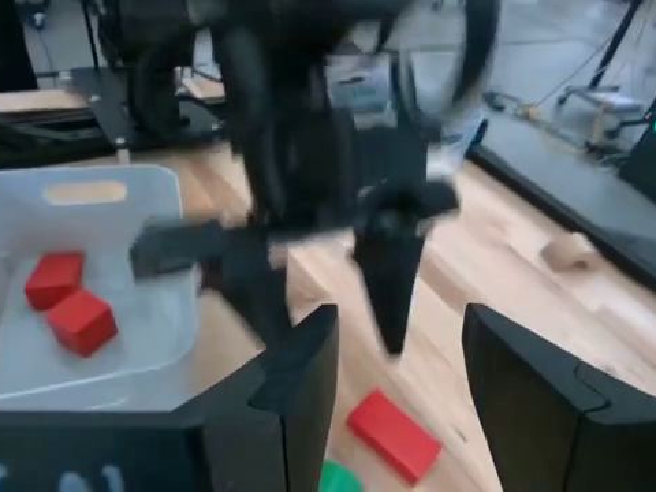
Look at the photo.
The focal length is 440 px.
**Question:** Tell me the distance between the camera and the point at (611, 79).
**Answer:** Around 131.0 inches.

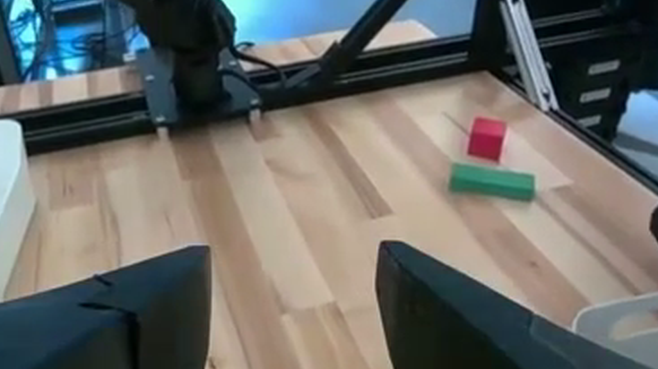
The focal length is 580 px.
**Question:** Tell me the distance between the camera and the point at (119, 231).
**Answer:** Around 20.0 inches.

